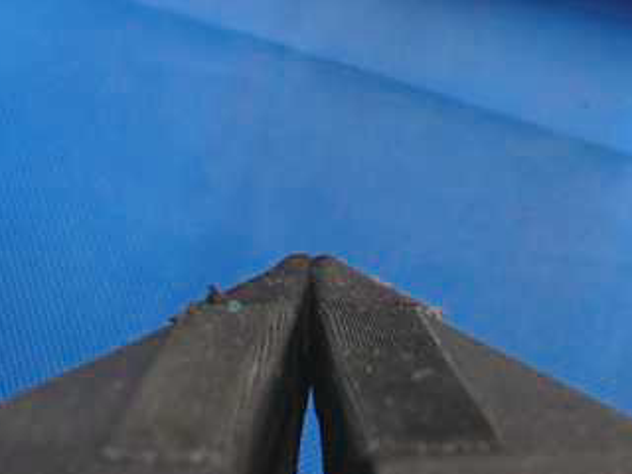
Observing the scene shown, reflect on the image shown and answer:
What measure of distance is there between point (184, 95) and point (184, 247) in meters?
0.043

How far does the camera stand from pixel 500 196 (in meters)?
0.273

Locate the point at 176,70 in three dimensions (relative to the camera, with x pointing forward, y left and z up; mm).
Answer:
(291, 32, 39)

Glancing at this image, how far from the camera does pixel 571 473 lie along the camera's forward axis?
0.074 meters

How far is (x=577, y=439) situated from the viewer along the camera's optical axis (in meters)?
0.080

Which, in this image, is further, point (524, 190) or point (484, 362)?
point (524, 190)

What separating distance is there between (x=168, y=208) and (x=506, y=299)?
73 mm

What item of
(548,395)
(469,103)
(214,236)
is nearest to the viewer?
(548,395)

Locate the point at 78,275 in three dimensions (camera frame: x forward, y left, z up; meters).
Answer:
(0.254, 0.048, -0.008)

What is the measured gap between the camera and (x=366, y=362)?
10.1 centimetres

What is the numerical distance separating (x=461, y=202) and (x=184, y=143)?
62 mm

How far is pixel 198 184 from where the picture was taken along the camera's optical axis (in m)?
0.270

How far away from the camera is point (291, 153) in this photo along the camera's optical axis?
0.910 ft

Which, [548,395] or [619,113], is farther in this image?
[619,113]

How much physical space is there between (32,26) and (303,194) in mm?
81

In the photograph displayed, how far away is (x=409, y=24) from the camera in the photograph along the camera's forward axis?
304 mm

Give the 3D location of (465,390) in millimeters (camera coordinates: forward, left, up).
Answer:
(92, -11, -11)

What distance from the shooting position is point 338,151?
0.914 feet

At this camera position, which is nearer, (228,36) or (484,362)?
(484,362)

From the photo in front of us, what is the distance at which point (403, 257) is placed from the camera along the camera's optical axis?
10.31 inches

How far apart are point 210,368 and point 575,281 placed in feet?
0.569

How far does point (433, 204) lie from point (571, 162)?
0.112 ft

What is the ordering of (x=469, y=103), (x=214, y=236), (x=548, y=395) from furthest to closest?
(x=469, y=103), (x=214, y=236), (x=548, y=395)
